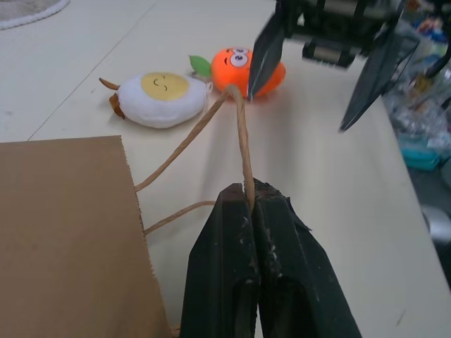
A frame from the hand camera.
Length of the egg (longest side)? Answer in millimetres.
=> 101 mm.
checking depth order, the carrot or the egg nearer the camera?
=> The egg.
